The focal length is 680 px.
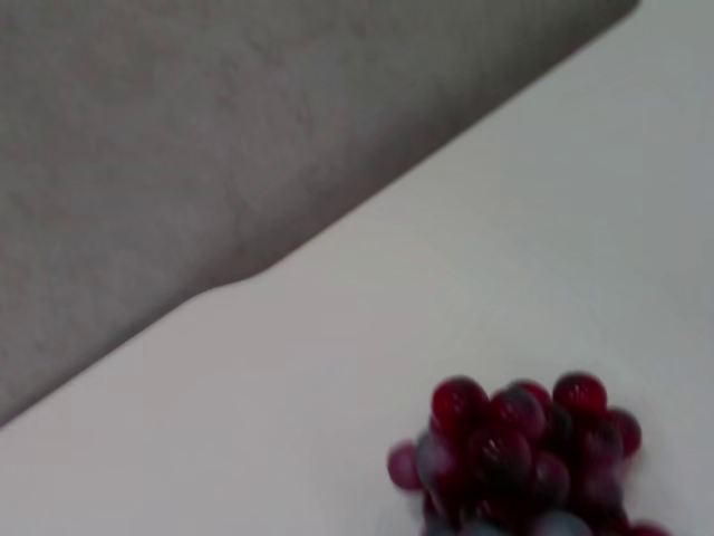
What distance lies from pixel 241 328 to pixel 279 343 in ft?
0.10

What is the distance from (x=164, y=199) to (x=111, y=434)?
0.13m

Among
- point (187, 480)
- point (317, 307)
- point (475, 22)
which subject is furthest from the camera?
point (475, 22)

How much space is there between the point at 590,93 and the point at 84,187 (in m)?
0.29

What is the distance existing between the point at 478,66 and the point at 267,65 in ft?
0.48

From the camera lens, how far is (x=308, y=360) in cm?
33.8

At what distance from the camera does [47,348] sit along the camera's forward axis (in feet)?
1.28

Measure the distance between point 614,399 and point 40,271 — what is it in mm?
293

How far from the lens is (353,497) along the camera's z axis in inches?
11.06

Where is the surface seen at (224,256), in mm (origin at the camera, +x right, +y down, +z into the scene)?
(-74, -9, 402)

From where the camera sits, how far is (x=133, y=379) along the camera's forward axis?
0.37 m

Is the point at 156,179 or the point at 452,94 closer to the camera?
the point at 156,179

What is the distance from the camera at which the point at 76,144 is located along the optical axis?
35.3 cm

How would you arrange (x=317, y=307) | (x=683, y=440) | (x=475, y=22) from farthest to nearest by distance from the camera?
(x=475, y=22) > (x=317, y=307) > (x=683, y=440)

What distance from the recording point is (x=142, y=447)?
33.9 centimetres

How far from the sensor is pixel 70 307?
38.2 cm

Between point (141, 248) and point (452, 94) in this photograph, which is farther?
point (452, 94)

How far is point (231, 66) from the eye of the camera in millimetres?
366

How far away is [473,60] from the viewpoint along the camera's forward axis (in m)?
0.44

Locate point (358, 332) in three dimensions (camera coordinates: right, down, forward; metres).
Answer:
(0.005, 0.031, 0.339)

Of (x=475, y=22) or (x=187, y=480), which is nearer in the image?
(x=187, y=480)

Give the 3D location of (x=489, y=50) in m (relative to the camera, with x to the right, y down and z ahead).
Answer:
(0.089, -0.141, 0.439)

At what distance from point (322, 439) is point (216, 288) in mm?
136
